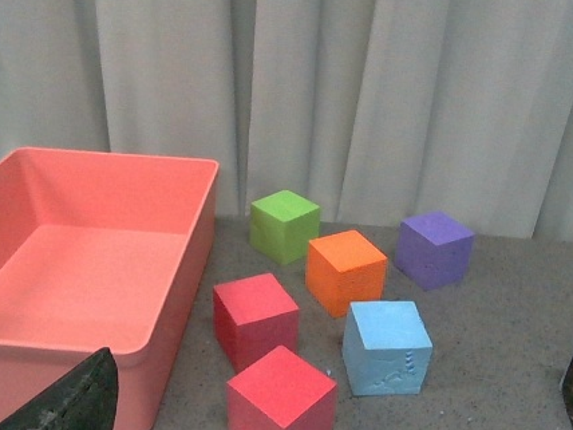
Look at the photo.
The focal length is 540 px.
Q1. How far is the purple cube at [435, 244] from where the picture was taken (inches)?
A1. Roughly 22.4 inches

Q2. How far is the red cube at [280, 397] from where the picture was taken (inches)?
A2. Roughly 15.0 inches

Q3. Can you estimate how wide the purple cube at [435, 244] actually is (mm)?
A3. Roughly 80 millimeters

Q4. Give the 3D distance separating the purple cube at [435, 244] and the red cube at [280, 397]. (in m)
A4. Roughly 0.274 meters

